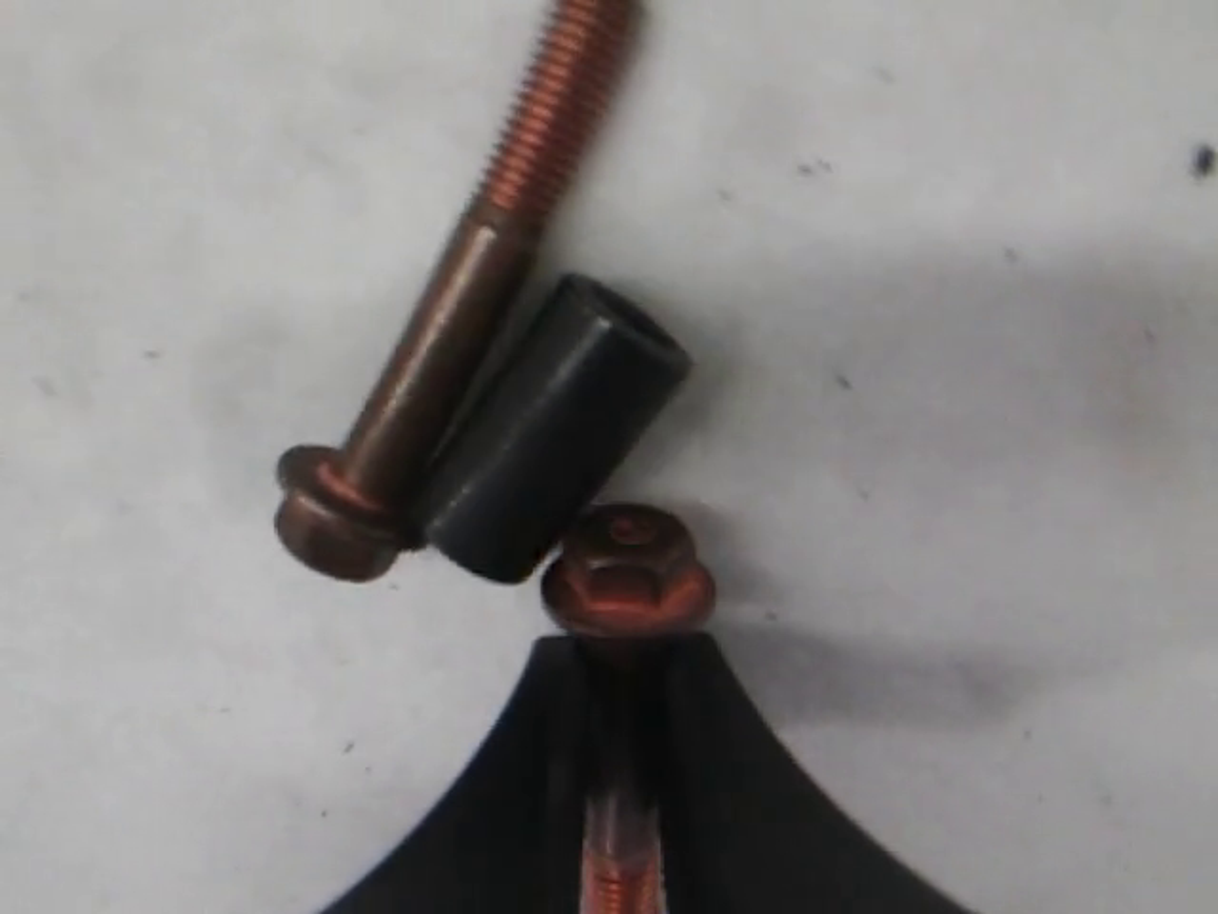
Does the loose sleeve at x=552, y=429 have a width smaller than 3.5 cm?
yes
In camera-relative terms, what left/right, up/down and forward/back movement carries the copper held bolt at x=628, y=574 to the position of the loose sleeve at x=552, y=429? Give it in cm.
left by 0.8 cm, up by 1.6 cm and back by 0.3 cm
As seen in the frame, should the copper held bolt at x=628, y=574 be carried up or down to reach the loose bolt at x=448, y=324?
up
